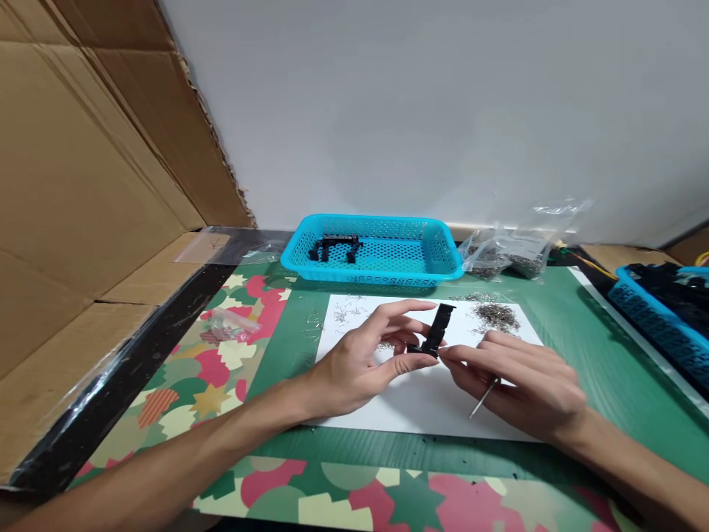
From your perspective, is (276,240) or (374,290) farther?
(276,240)

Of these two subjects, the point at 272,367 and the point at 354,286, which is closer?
the point at 272,367

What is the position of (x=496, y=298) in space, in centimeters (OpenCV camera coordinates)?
(23.1, 7.0, 38.3)

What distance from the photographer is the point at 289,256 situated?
0.380m

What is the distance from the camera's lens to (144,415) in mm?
251

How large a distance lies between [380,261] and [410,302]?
0.250m

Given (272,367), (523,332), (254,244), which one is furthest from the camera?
(254,244)

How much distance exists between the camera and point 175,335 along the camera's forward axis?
323mm

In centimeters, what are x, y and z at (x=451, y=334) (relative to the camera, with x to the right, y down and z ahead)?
(14.0, 13.1, 34.0)

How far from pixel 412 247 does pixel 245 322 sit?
0.351 m

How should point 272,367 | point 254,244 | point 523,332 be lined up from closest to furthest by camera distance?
point 272,367 → point 523,332 → point 254,244

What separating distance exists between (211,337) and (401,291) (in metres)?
0.290

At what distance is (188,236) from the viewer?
497 millimetres

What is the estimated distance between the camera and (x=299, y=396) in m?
0.199

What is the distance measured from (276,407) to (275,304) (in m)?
0.194

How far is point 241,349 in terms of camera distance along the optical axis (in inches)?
12.05

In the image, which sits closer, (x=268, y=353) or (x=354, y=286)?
(x=268, y=353)

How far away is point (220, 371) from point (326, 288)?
19.6cm

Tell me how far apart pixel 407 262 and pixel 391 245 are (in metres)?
0.066

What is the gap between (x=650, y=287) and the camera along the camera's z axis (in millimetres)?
318

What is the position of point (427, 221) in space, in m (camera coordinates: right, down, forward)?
(0.149, -0.121, 0.478)

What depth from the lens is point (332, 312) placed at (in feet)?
1.165

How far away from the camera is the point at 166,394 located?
26.4 centimetres
